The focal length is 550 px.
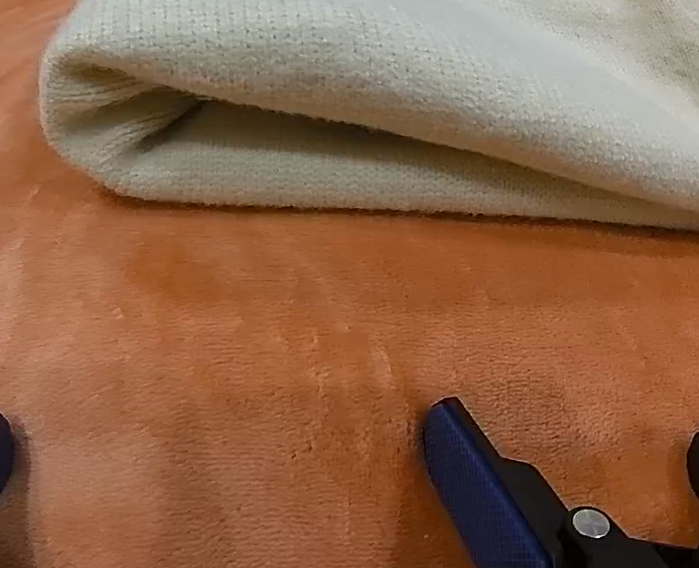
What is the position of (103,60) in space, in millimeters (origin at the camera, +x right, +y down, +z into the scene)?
(-51, -48, 101)

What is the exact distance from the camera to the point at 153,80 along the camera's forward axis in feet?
0.360

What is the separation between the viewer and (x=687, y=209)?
0.152m

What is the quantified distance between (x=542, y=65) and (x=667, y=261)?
0.250ft

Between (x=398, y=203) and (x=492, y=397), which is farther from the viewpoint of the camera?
(x=398, y=203)

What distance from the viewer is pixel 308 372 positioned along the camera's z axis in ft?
0.384

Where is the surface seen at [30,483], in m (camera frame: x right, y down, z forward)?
(-0.061, 0.041, 0.090)

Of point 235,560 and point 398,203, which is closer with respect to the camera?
point 235,560

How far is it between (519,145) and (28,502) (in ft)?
0.443

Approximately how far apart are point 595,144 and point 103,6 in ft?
0.405

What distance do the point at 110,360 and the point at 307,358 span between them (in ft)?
0.143

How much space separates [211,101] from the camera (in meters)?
0.133

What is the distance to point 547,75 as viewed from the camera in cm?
12.9

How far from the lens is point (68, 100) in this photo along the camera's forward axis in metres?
0.109

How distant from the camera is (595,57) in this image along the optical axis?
5.86 inches

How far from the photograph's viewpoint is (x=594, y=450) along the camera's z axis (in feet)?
0.374

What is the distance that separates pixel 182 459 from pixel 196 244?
0.057 metres

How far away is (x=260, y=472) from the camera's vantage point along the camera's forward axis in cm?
10.2

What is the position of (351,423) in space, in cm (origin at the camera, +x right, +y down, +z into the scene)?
(0.1, 2.9, 11.1)

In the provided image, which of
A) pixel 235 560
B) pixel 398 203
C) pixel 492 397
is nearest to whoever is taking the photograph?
pixel 235 560

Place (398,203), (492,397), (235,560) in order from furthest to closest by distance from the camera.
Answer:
(398,203) → (492,397) → (235,560)

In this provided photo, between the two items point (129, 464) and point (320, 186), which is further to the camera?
point (320, 186)
